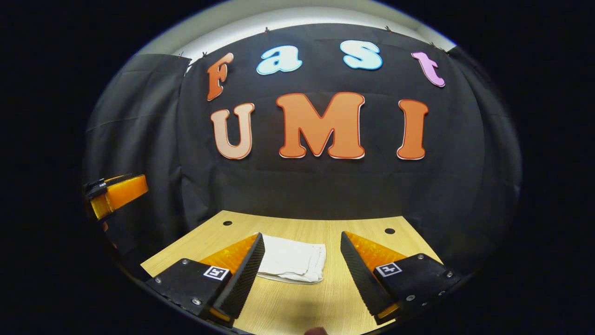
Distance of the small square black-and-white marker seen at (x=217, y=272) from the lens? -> 6.2cm.
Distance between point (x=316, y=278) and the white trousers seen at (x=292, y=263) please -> 9.9cm.
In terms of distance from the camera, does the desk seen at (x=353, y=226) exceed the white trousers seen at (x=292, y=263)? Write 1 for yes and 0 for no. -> 1
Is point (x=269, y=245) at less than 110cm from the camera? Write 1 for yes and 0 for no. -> 1
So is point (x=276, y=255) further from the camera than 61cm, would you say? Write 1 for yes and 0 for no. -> 0
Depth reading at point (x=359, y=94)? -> 50.0cm.
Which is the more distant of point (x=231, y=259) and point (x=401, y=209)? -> Point (x=401, y=209).
